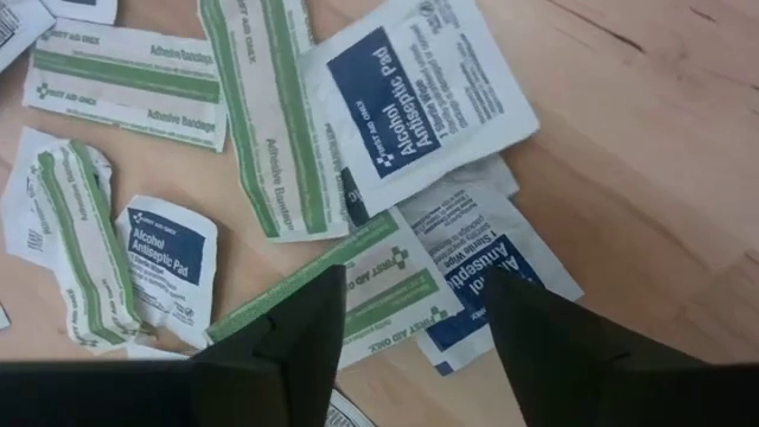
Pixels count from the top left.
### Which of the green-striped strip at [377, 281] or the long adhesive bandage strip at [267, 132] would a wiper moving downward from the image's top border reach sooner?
the long adhesive bandage strip

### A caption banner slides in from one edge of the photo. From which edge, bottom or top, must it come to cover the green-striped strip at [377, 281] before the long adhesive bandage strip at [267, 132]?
bottom

